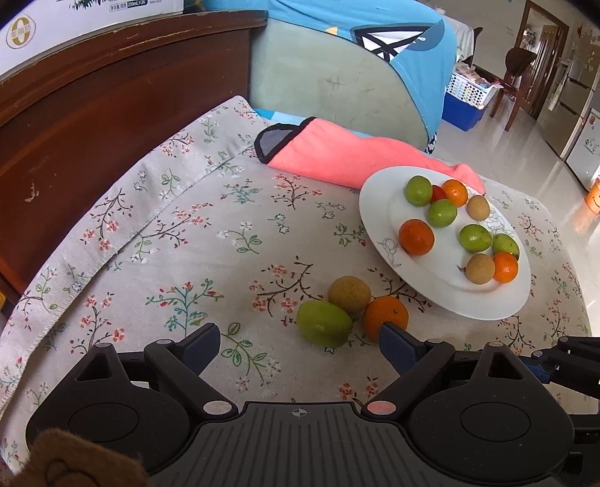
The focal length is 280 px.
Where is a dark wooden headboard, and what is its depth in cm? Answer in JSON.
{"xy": [82, 114], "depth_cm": 15.5}
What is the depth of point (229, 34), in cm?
28.0
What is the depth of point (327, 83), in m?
0.377
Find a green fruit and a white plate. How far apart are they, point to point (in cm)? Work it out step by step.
Green fruit: at (323, 323), depth ≈ 16.7 cm
White plate: at (434, 274), depth ≈ 21.6 cm
Difference in the image plane ≈ 10.1 cm
Depth difference = 21.6 − 16.7 = 4.9 cm
Distance = √(difference in the image plane² + depth difference²) = √(10.1² + 4.9²) = 11.2 cm
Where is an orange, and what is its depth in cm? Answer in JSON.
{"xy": [415, 235], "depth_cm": 21.5}
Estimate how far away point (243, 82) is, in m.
0.378
